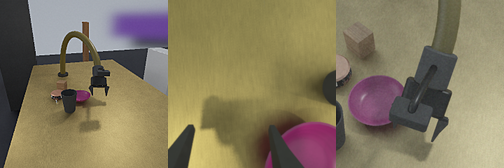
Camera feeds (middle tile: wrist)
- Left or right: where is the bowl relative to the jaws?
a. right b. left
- a
